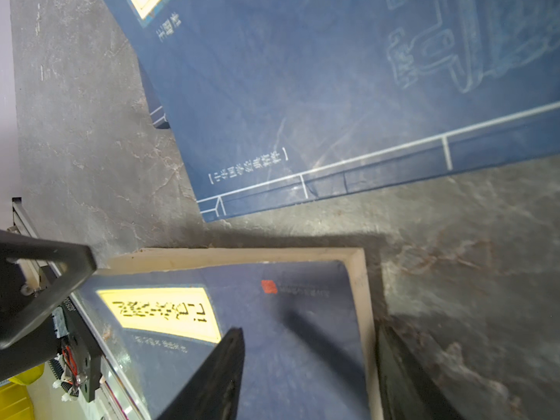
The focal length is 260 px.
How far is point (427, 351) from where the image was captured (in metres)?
0.085

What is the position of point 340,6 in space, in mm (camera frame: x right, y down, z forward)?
(17, -54, 69)

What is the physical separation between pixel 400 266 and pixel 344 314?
0.081 ft

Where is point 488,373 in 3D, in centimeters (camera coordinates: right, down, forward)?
(6.3, 4.6, 7.4)

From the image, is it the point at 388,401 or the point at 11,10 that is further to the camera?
the point at 11,10

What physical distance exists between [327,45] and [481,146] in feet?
0.165

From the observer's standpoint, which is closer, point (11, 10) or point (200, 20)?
point (200, 20)

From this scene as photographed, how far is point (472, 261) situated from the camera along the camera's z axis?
0.073 metres

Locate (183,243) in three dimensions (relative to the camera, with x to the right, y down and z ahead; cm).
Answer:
(-6.1, 2.0, 17.8)

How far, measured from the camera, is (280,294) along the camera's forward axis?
0.103 metres

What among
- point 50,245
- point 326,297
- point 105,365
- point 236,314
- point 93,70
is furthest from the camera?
point 105,365

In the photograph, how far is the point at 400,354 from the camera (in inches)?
2.99

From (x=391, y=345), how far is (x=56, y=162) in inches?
16.30

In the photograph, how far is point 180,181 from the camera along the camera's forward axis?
17.1 centimetres

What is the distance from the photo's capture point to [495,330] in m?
0.072

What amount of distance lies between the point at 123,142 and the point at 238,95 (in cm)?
15.7

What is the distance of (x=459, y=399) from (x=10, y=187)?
0.718 metres

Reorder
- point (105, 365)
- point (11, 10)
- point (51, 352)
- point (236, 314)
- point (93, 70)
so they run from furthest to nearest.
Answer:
1. point (11, 10)
2. point (51, 352)
3. point (105, 365)
4. point (93, 70)
5. point (236, 314)

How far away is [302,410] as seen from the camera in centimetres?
11.2

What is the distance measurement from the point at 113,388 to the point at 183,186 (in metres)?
0.256

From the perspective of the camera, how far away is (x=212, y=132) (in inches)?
4.60

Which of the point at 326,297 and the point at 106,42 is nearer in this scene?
the point at 326,297

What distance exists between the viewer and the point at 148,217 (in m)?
0.204
